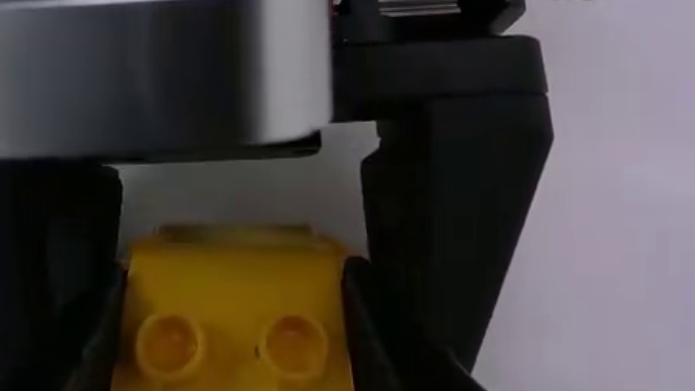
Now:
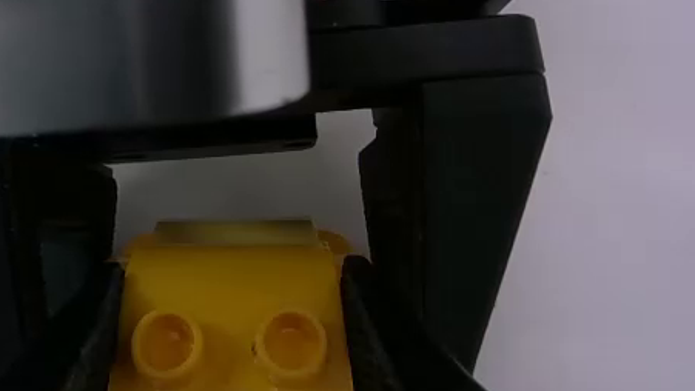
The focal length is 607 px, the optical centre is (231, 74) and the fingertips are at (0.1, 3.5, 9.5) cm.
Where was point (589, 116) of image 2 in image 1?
[587, 125]
